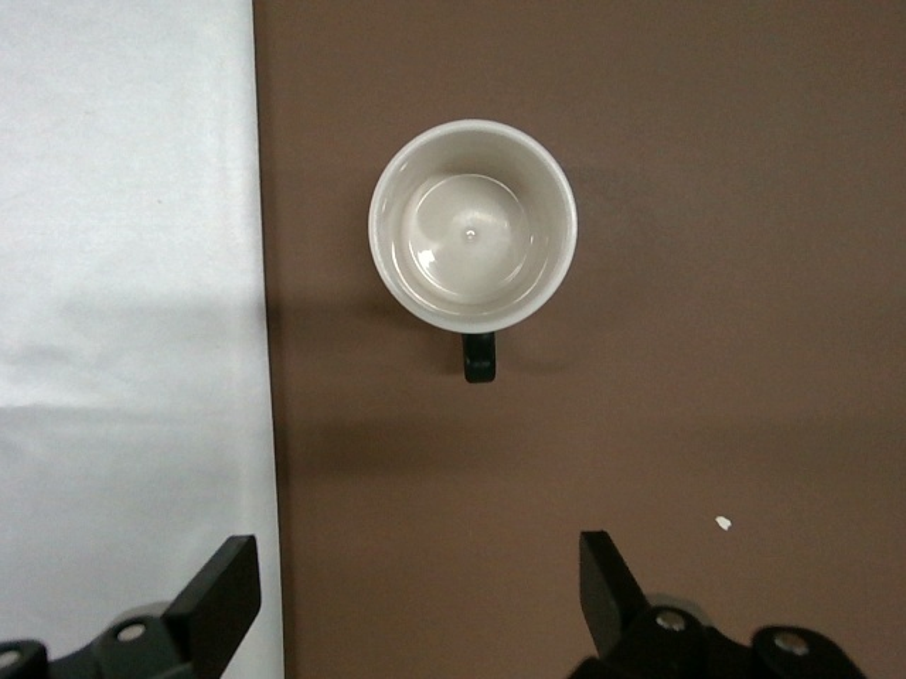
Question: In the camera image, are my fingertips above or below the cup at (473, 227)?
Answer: below

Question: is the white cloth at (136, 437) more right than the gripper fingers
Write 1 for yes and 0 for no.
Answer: 0

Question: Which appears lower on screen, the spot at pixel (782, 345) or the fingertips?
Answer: the fingertips

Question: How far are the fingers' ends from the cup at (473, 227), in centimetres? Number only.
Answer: 20.7

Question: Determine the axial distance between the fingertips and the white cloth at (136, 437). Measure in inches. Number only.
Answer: 7.4

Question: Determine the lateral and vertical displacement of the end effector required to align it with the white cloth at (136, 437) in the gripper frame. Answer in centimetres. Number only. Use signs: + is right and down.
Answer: (-19.5, 2.4)

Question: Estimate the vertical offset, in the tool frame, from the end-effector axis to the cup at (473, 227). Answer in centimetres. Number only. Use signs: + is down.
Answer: -10.8

